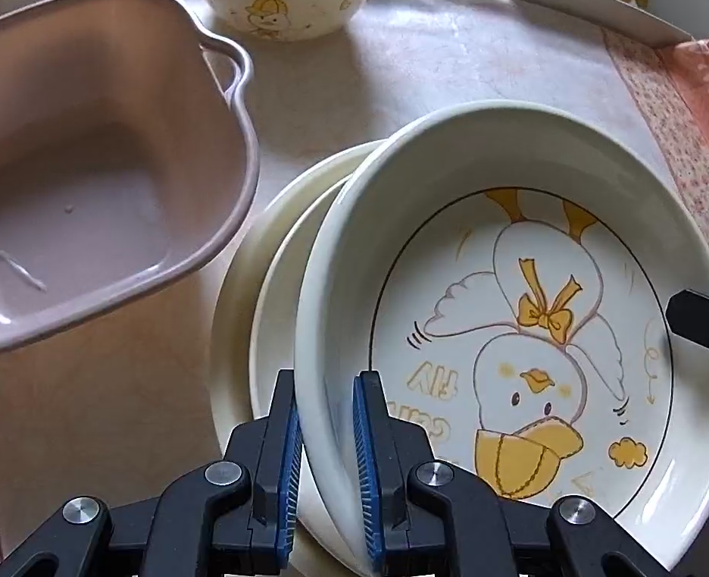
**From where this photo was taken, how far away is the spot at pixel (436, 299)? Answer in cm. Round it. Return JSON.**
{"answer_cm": 15}

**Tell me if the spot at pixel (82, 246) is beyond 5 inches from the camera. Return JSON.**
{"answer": true}

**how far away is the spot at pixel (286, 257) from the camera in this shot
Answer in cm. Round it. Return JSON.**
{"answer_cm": 15}

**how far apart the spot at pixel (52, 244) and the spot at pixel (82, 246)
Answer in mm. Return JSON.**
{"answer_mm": 15}

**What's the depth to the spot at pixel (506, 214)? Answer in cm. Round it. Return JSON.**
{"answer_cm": 16}

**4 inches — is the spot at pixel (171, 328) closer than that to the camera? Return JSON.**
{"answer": false}

